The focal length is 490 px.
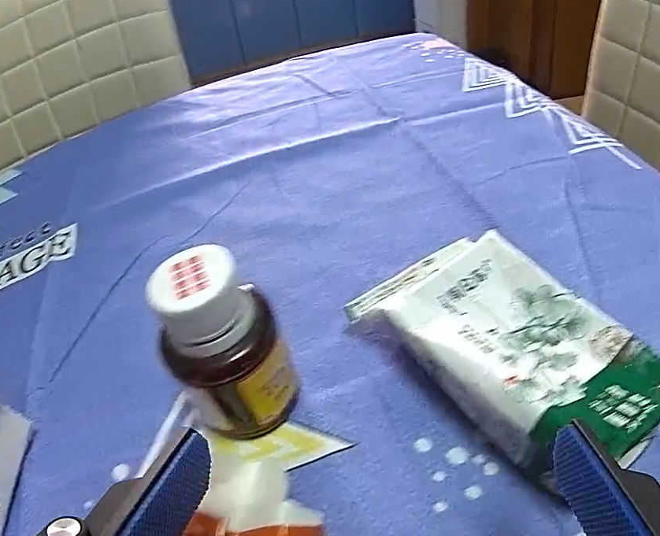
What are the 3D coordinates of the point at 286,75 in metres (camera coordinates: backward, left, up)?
(-0.450, 0.046, 0.190)

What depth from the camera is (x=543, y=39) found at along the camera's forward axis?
149.0 cm

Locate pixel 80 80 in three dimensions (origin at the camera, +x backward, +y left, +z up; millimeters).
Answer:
(-554, 338, 252)

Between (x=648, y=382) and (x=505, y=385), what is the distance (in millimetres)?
48

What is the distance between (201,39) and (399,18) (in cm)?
126.0

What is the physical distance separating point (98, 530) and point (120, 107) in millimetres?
628

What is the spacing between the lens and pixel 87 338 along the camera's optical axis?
234mm

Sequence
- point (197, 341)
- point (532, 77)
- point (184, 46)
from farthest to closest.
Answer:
1. point (184, 46)
2. point (532, 77)
3. point (197, 341)

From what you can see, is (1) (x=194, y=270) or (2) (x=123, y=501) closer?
(2) (x=123, y=501)

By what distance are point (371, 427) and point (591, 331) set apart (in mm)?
88

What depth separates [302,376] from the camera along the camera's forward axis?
7.75 inches

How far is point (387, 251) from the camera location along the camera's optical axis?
0.795 feet

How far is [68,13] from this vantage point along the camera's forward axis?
0.503 meters

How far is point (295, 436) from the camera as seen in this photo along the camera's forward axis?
0.581ft

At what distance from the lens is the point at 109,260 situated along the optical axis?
0.919 feet

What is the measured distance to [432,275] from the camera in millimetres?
187

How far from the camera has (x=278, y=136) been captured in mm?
354

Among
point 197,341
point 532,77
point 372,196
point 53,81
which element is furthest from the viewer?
point 532,77

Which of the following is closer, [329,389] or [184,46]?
[329,389]

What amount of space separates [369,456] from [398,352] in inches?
1.89

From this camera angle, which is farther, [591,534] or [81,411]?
[81,411]

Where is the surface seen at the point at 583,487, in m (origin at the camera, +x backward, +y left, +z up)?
(-0.087, -0.054, -0.048)

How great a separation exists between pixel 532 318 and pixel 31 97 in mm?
668
